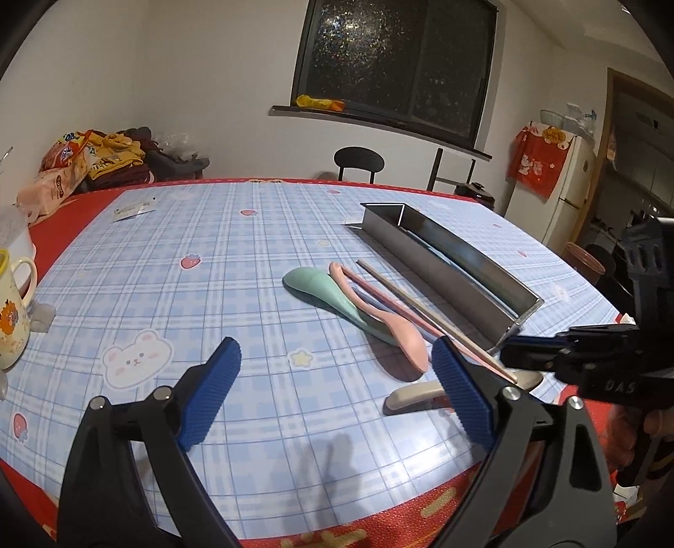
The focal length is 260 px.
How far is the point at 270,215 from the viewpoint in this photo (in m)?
0.41

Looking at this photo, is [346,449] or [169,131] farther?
[169,131]

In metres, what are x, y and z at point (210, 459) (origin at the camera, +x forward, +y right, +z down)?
(0.110, -0.075, 0.112)

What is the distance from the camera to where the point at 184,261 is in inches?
10.43

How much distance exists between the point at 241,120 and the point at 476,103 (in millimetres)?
1680

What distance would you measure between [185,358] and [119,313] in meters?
0.10

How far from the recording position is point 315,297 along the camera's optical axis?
25.4 cm

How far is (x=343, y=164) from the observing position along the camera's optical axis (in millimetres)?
1203

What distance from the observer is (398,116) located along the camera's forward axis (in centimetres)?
139.0

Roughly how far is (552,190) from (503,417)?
2047mm

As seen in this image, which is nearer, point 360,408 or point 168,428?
point 168,428

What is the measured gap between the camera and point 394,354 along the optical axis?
20.8 cm

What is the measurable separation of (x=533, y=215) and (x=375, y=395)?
2.05m

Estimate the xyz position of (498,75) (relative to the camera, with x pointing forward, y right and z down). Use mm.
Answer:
(1233, 1212, -1461)

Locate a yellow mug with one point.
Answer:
(13,312)

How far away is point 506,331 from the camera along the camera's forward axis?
0.697ft

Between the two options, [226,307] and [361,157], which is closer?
[226,307]

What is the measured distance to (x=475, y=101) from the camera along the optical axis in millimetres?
1459
